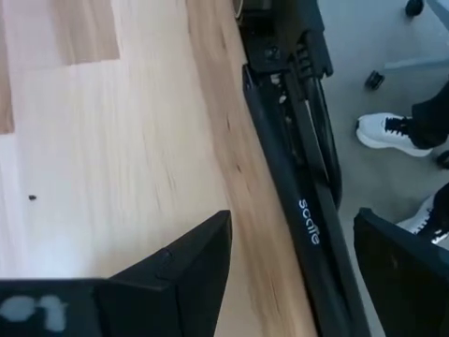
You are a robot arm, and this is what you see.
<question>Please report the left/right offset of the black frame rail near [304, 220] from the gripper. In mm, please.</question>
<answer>5 mm to the right</answer>
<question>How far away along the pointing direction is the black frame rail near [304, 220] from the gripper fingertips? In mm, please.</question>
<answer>11 mm</answer>
